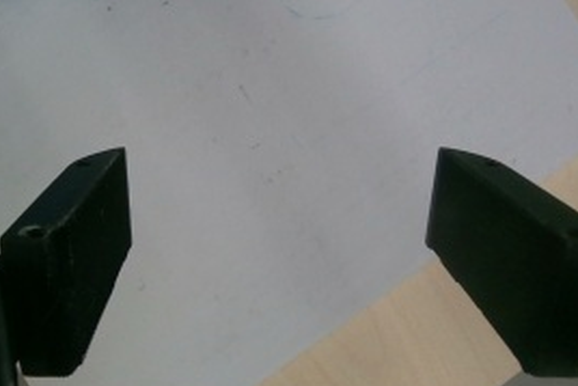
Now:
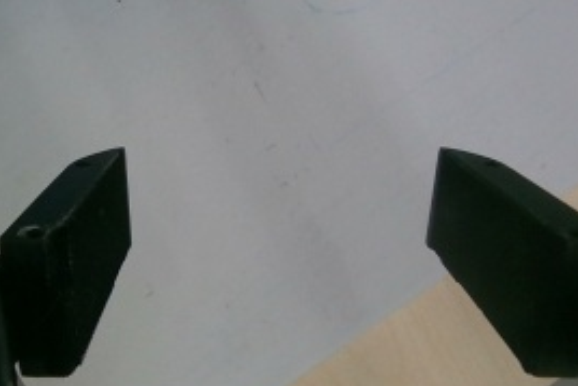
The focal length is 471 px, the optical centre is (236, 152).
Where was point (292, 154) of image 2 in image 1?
[276, 152]
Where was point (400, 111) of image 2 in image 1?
[378, 109]
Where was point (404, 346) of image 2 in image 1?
[386, 333]
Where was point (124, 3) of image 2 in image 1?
[114, 10]
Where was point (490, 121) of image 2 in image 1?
[464, 119]
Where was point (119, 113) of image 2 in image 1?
[111, 115]
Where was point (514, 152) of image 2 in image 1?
[487, 147]
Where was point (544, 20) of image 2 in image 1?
[514, 22]
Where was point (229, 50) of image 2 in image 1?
[215, 54]
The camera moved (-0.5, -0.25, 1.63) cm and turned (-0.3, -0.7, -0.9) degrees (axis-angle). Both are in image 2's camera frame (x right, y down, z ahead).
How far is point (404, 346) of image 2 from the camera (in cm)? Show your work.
Match in image 1: (386, 333)
Lens distortion: small
Corrected for the turn = (386, 333) rotated by (0.3, 0.7, 0.9) degrees = (389, 333)
Shift in x = 389 - 404 = -15 px
Pixels from centre = 389 - 236 = 153 px
Depth = (focal length * move right - pixels from centre * move ahead) / shift = (471 * (-0.5) - 153 * 1.63) / (-15) = (-235.5 - 249.39) / (-15) = -484.89 / (-15) = 32.3 cm
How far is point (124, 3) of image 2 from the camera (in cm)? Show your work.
Match in image 1: (114, 10)
Lens distortion: small
Corrected for the turn = (114, 10) rotated by (0.3, 0.7, 0.9) degrees = (122, 6)
Shift in y = 6 - 3 = 3 px, too small to triangulate
Estimated depth ~ 32.8 cm
